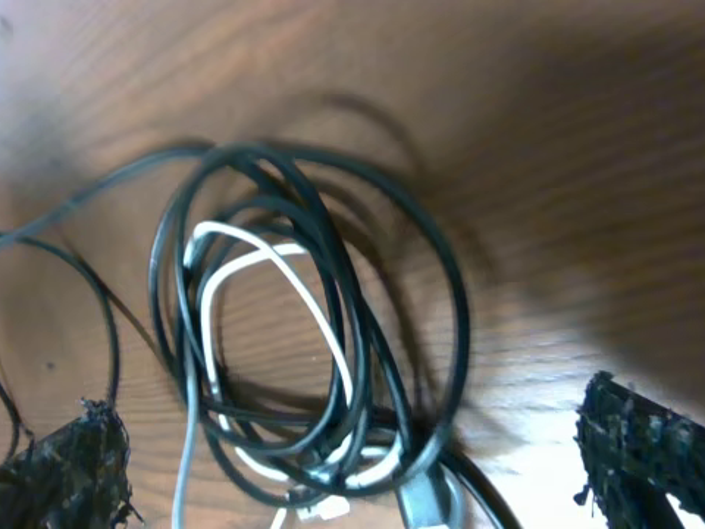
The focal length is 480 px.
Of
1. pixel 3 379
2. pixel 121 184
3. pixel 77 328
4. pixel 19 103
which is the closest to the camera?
pixel 121 184

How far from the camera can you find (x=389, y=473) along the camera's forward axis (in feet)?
0.50

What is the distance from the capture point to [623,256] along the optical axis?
4.63 inches

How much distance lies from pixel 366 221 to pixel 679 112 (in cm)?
8.8

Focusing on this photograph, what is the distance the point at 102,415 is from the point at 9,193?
1.046ft

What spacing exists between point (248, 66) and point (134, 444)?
0.639ft

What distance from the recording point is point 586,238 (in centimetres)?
12.2

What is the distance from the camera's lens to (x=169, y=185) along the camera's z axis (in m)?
0.22

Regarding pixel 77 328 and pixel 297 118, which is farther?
pixel 77 328

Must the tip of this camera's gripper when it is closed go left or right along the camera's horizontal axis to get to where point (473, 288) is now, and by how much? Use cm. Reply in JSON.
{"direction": "right", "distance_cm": 3.8}

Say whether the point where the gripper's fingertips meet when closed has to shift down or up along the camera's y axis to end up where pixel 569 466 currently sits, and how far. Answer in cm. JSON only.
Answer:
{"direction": "down", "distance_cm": 1.9}

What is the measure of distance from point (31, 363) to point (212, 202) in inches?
8.37

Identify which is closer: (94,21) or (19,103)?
(94,21)

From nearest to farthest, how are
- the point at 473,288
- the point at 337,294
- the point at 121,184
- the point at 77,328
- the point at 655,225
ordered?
the point at 655,225
the point at 473,288
the point at 337,294
the point at 121,184
the point at 77,328

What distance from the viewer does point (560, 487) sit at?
0.418 feet

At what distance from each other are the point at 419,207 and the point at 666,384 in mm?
78

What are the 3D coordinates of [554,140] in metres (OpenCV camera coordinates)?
(0.053, -0.033, 0.126)

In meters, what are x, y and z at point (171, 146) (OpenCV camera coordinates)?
(-0.085, -0.055, 0.219)

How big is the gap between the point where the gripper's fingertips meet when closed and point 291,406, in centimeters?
9.0

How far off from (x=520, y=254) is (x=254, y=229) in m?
0.10

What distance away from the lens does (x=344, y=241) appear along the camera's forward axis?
6.49 inches

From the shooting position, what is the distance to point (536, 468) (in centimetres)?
13.1

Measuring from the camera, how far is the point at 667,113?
0.367ft

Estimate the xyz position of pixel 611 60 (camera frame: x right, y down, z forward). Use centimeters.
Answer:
(6.4, -5.0, 11.8)

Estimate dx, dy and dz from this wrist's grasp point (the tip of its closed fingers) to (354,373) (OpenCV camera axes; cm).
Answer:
(0.4, 0.1, 5.8)

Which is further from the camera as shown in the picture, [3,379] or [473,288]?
[3,379]

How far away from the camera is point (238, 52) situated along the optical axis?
0.630ft
